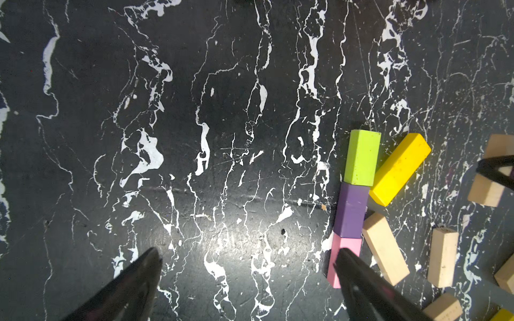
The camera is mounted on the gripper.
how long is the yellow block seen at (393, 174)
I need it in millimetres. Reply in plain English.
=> From one end to the other, the yellow block seen at (393, 174) is roughly 94 mm.
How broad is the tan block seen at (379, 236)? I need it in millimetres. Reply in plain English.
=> Side to side, the width of the tan block seen at (379, 236) is about 34 mm.
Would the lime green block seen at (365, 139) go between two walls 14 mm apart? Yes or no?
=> No.
